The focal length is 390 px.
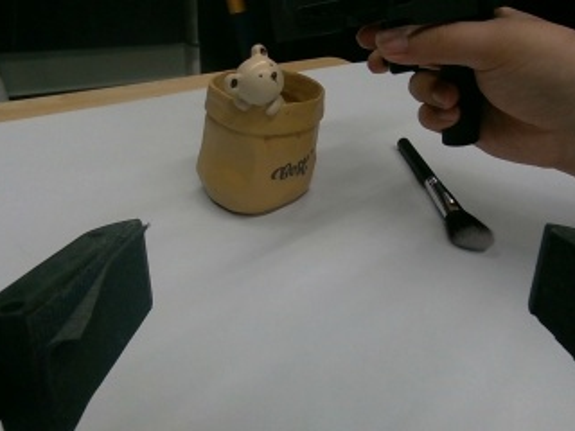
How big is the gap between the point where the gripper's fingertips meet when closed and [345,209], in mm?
177

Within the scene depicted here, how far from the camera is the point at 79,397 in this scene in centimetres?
6.8

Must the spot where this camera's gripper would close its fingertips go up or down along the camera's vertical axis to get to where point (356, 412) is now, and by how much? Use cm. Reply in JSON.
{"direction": "down", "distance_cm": 7.7}

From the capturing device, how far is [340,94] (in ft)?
1.594

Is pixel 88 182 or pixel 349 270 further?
pixel 88 182

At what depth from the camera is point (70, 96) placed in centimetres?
44.7

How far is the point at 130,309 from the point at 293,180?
0.191 metres

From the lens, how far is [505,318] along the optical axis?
21.6 cm

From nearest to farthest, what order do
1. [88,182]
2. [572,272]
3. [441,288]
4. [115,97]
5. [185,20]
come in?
[572,272]
[441,288]
[88,182]
[115,97]
[185,20]

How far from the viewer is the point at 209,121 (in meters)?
0.249

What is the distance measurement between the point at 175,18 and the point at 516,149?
1.676 metres

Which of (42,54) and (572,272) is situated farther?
(42,54)

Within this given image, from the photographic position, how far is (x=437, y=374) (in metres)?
0.183

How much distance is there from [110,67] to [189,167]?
1505 millimetres

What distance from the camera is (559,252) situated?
0.077 metres

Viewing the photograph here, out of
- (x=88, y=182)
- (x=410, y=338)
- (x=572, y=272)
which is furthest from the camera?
(x=88, y=182)

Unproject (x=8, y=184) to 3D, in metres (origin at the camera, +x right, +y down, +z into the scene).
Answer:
(-0.189, -0.021, 0.269)

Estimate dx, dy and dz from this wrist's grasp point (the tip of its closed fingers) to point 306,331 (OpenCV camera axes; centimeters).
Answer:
(-0.4, 5.1, 8.3)

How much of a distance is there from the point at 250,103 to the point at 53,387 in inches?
7.14

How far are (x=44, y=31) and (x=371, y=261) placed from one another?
1.621 m

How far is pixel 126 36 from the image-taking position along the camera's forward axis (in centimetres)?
154.6

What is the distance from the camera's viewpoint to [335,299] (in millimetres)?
216

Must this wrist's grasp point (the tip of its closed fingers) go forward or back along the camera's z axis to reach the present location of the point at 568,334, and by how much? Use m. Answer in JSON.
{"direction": "back", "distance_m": 0.038}

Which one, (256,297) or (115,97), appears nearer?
(256,297)

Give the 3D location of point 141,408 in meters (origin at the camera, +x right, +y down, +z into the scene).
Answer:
(-0.059, 0.078, 0.158)

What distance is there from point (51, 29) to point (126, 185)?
148.4cm

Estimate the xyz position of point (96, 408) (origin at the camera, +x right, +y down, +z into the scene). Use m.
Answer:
(-0.076, 0.077, 0.157)
